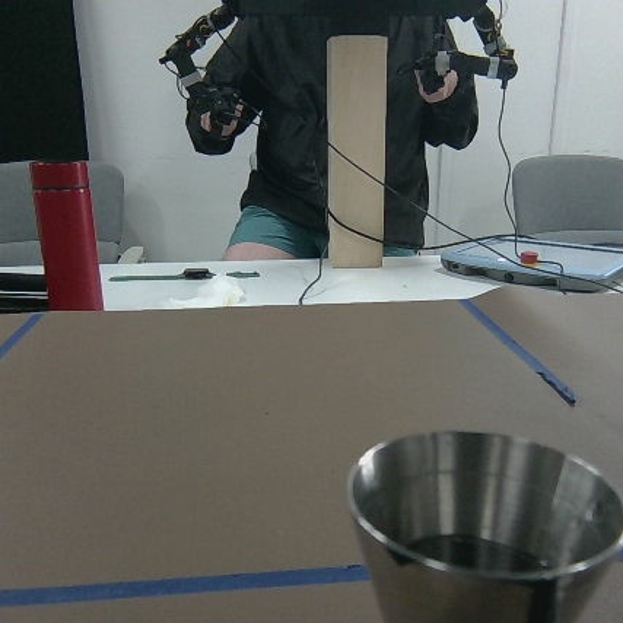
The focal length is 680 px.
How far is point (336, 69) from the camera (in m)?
1.15
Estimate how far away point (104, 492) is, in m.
0.34
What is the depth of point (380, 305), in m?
0.65
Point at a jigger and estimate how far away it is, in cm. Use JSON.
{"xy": [490, 533], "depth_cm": 13.7}
